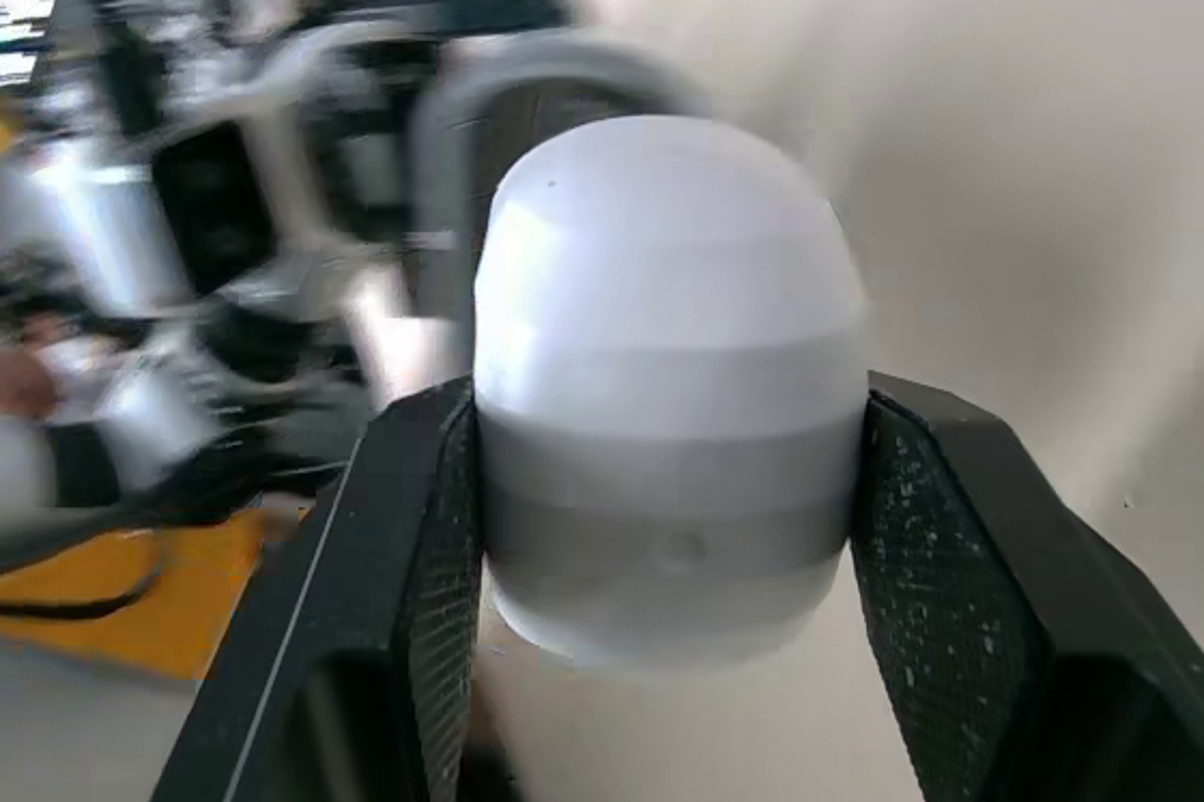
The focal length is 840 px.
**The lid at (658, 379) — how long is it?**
Roughly 5.9 centimetres.

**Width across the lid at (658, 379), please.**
Roughly 4.0 centimetres.

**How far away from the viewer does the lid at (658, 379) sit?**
Roughly 7.7 centimetres.

